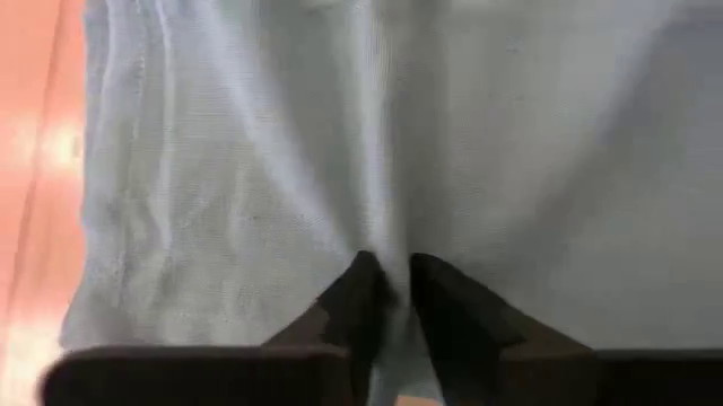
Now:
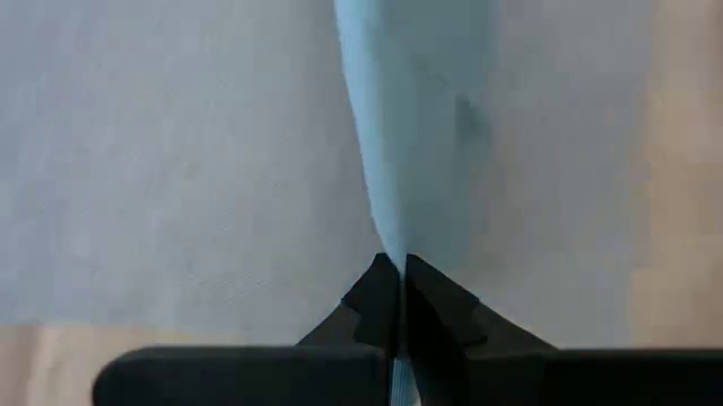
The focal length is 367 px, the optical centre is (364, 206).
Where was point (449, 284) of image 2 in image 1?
on the gripper
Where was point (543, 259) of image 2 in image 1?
out of view
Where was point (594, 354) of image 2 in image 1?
on the gripper
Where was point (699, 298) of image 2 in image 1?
out of view
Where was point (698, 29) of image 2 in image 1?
out of view
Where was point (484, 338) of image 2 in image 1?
on the gripper
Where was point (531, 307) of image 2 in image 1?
out of view
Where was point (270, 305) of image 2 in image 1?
[682, 205]
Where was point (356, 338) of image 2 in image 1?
on the gripper
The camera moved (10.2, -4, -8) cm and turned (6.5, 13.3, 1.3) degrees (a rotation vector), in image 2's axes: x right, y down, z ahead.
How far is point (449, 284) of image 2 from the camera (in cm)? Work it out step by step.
Match in image 1: it moves with the camera, so can't triangulate
Estimated depth ≈ 8.3 cm
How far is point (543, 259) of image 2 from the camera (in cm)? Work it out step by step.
Match in image 1: out of view, so can't triangulate
Estimated depth ≈ 19.6 cm
